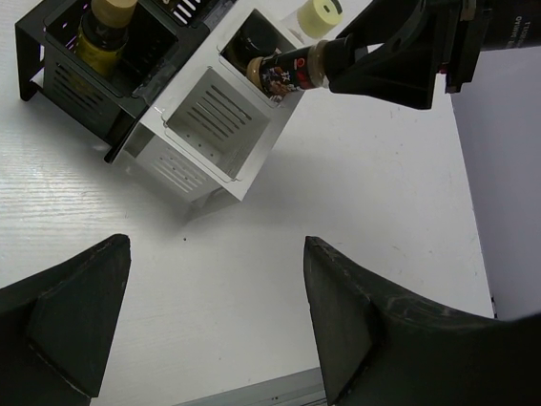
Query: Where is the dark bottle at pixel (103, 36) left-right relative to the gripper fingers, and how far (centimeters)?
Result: 9.2 centimeters to the left
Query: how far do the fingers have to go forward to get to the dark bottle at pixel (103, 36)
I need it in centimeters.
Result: Approximately 19.5 centimeters
